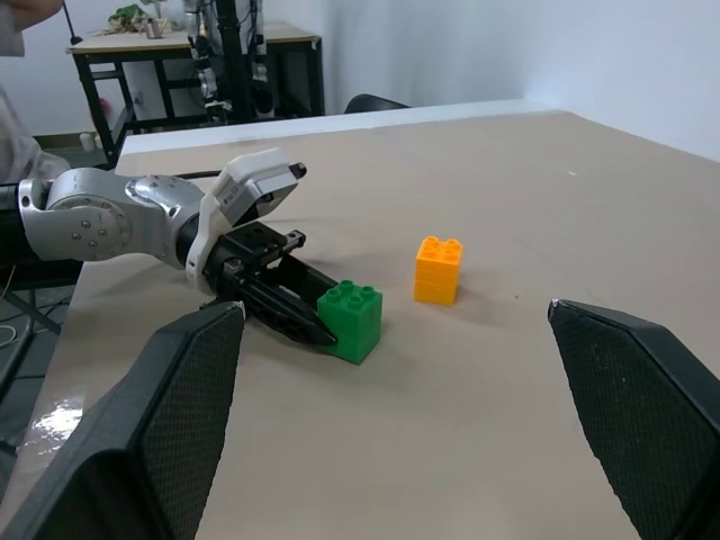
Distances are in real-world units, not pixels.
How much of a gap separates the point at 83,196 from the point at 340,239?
0.686 ft

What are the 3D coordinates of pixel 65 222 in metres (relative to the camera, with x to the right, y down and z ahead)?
(-0.189, -0.031, 0.286)

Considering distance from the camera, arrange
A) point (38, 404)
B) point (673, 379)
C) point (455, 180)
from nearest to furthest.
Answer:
point (673, 379)
point (38, 404)
point (455, 180)

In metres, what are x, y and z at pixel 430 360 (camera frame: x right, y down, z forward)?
(0.047, 0.057, 0.283)

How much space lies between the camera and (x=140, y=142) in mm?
720

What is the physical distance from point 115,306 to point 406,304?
0.217 meters

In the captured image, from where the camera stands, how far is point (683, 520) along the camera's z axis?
6.3cm

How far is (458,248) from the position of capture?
0.328 m

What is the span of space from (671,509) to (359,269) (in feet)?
1.027

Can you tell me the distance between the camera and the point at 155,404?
0.200 feet

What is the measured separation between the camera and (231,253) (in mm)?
287

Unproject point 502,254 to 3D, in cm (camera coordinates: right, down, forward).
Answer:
(13.0, -1.4, 39.4)

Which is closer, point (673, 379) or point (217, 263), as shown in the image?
point (673, 379)

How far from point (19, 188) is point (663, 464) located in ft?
1.162

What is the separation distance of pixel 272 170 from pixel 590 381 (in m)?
0.231

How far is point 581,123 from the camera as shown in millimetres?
773

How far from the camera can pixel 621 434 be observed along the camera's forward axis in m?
0.075

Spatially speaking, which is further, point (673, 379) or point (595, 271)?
point (595, 271)

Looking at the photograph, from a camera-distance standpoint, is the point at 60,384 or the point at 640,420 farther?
the point at 60,384

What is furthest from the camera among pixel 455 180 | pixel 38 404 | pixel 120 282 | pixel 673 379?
pixel 455 180

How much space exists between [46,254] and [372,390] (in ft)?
0.779

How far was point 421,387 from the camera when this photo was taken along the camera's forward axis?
0.866ft

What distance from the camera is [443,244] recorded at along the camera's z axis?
333 millimetres
